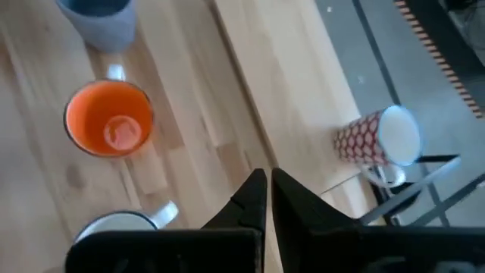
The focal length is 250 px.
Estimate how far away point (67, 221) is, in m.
0.32
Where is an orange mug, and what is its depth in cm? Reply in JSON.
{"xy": [108, 113], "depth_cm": 30.7}
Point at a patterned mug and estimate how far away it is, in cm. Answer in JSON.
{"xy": [377, 141], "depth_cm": 32.8}
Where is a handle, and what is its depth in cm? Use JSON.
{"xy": [164, 216], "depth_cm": 27.1}
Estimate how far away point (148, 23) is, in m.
0.40
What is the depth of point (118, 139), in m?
0.29
